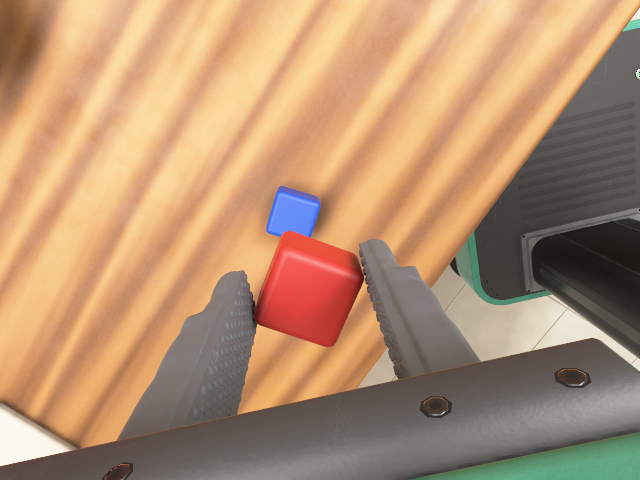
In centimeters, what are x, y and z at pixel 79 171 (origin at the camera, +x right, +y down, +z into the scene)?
(-19.2, -5.5, 34.1)

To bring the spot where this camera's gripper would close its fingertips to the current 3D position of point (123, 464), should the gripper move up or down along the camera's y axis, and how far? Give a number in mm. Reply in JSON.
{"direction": "down", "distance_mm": 18}

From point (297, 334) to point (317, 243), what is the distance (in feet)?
0.126

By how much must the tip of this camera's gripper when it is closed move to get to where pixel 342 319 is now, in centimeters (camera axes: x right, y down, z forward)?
(1.4, 1.4, -1.4)

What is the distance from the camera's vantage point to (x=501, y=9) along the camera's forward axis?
319mm

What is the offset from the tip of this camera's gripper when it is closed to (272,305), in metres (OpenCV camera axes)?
(-0.013, 0.008, -0.017)

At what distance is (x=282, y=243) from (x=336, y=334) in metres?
0.043

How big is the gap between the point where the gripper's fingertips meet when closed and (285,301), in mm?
21

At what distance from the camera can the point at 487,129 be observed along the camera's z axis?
0.345 m

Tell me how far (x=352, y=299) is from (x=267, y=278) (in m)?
0.034

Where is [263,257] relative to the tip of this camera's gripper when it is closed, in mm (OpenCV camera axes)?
(-43, -3, 184)

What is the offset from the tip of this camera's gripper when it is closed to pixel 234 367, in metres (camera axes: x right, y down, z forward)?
(-0.022, 0.023, -0.047)

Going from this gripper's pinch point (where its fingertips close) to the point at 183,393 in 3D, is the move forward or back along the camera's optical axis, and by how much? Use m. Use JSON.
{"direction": "back", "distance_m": 0.081}

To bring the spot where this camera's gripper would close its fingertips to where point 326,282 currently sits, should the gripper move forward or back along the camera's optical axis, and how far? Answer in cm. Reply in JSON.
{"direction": "back", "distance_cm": 2.0}

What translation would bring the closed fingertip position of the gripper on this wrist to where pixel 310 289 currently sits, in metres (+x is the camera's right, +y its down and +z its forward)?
(0.002, 0.001, -0.019)

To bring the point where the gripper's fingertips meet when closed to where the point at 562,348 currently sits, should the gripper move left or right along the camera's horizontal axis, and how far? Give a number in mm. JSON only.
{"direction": "right", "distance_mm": 45}

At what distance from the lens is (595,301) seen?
0.694 meters

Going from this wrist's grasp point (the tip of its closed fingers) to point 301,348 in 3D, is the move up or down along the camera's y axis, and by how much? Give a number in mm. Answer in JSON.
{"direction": "down", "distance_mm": 83}

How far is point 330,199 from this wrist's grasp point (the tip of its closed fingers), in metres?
0.180

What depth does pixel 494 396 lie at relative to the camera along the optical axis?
6.4 centimetres
